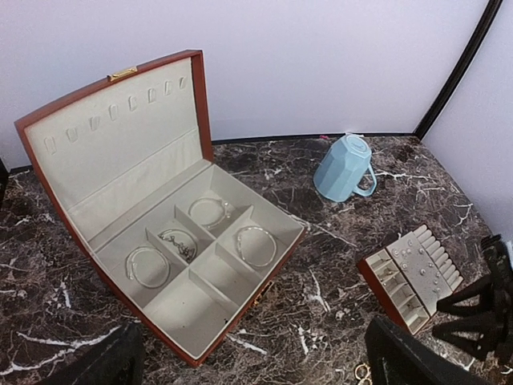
Looking at the front of a transparency of this image, is the pale blue mug on the right or left of the jewelry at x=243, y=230?
A) left
B) right
B)
Between the jewelry and the pale blue mug, which has the smaller pixel column number, counting from the image's left edge: the pale blue mug or the jewelry?
A) the pale blue mug
B) the jewelry
B)
